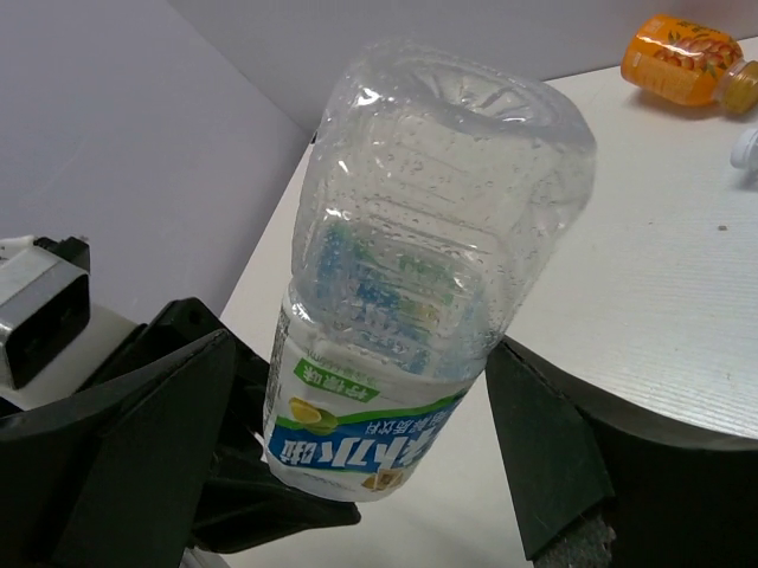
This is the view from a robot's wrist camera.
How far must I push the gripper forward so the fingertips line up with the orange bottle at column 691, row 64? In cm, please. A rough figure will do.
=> Around 34 cm.
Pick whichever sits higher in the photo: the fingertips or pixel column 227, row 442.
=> The fingertips.
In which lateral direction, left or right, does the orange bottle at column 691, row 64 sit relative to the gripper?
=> Right.
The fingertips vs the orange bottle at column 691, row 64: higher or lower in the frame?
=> Lower.
